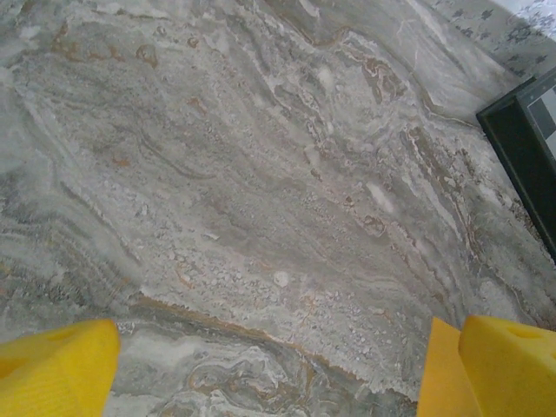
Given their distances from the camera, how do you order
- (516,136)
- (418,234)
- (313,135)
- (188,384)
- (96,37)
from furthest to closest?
(516,136) → (418,234) → (313,135) → (96,37) → (188,384)

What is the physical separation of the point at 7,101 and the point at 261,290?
174 mm

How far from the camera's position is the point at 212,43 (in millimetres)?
242

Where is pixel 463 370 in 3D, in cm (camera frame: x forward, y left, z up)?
(28.0, -15.1, -13.4)

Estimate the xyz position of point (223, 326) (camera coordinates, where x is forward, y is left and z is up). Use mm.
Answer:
(200, 34, -69)

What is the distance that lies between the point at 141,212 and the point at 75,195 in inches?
1.34

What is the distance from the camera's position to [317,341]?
22.5cm

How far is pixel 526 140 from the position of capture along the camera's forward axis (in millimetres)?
357

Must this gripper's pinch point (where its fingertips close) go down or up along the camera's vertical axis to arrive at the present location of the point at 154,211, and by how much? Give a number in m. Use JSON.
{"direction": "up", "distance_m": 0.034}

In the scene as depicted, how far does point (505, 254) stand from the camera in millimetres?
346

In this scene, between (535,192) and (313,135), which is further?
(535,192)

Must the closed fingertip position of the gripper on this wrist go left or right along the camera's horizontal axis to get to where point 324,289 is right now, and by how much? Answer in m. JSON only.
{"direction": "right", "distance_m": 0.028}

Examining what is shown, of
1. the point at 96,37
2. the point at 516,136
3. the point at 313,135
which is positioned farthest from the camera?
the point at 516,136

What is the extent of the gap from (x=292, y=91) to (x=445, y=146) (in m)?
0.175

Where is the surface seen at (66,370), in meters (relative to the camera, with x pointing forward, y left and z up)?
(0.073, 0.047, -0.035)

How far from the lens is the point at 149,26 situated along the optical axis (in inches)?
8.76

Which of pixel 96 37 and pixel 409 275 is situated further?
pixel 409 275

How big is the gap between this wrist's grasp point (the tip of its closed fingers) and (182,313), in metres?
0.116

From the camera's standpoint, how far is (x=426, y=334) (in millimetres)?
271

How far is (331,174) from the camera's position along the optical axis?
264mm

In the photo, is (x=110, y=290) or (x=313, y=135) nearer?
(x=110, y=290)

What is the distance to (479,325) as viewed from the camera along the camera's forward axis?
8.4 cm

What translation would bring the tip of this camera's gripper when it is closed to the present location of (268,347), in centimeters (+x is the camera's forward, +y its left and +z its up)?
(11.6, 1.0, -5.0)

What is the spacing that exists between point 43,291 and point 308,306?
151 millimetres

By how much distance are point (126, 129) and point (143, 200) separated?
1.73 inches

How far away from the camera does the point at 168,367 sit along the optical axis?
181 mm

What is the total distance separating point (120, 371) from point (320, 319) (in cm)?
12.3
